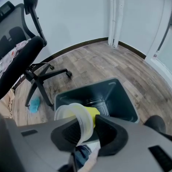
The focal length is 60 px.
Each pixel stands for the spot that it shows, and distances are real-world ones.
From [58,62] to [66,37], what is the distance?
0.50 metres

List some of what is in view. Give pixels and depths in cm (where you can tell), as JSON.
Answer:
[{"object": "blue scrap", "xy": [35, 104]}, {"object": "dark trash bin", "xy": [116, 98], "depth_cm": 23.0}, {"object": "yellow paper cup", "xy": [79, 119]}, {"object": "black office chair", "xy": [17, 61]}]

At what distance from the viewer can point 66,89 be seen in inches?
21.57

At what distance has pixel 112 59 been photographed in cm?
69.1

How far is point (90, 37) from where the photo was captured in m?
0.96

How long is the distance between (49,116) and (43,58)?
1.02 meters

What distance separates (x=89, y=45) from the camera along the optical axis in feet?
3.36

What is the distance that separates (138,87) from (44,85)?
110.7 centimetres

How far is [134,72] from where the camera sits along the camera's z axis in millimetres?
526

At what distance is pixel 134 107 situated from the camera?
129mm

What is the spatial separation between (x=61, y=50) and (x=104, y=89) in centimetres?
110.8

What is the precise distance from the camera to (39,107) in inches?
19.12

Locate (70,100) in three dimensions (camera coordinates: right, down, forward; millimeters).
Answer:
(-74, 68, 248)

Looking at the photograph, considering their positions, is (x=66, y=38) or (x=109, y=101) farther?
(x=66, y=38)

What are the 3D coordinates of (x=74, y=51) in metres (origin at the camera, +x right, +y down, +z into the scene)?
(-0.244, -0.687, 0.975)

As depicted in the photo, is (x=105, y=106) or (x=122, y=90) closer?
(x=122, y=90)

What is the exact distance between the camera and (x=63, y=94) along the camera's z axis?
205 millimetres
